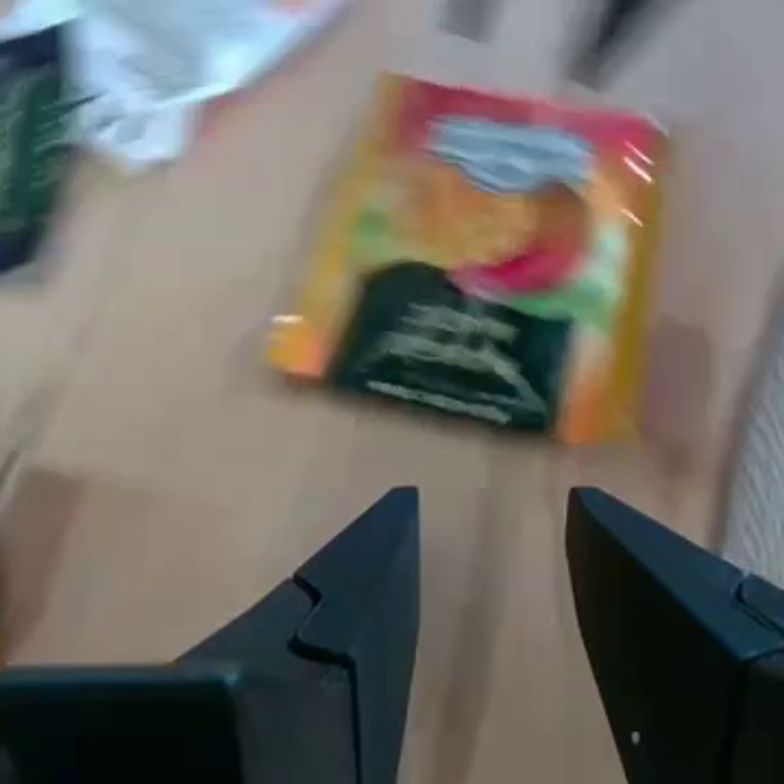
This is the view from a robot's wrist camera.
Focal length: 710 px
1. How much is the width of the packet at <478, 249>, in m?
0.067 m.
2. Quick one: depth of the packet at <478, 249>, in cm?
13.7 cm.
